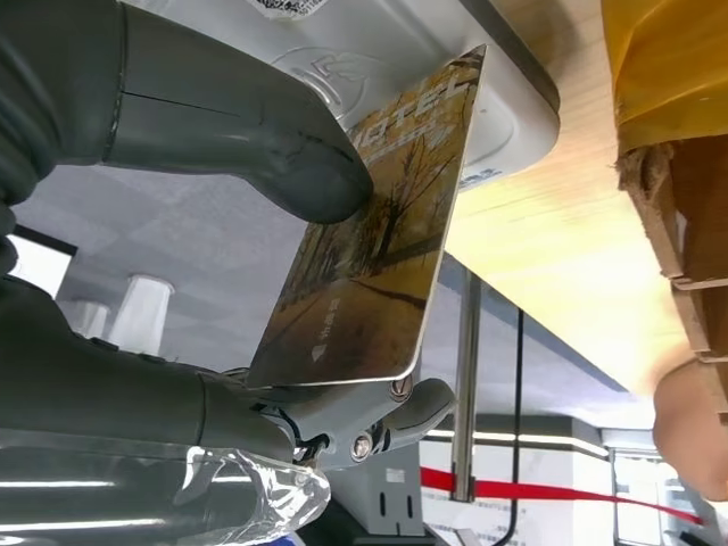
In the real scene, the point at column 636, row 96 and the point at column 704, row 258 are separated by 39 millimetres, point to point.
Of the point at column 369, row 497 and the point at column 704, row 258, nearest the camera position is the point at column 704, row 258.
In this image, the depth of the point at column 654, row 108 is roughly 102 millimetres.
